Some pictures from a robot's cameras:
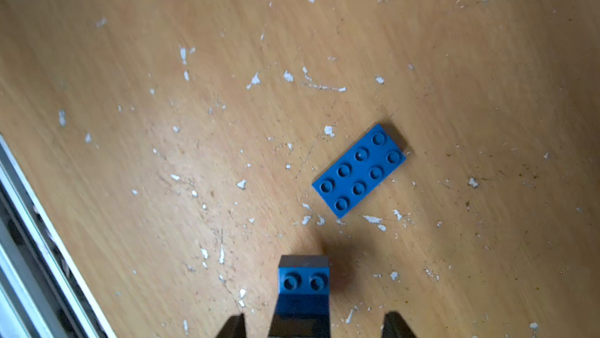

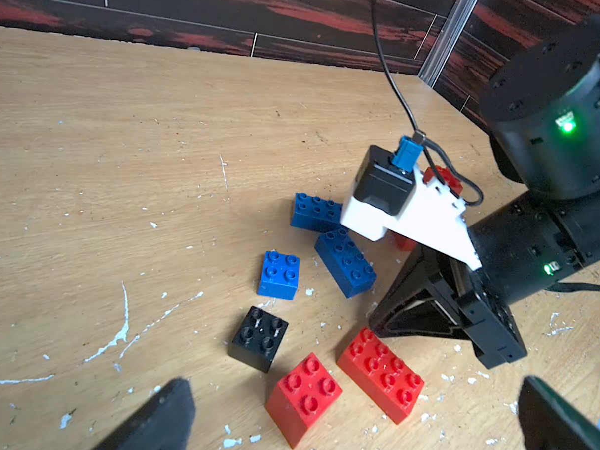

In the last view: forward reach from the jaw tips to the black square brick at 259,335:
5 in
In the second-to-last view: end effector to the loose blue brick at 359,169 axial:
5 in
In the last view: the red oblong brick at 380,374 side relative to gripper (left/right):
right
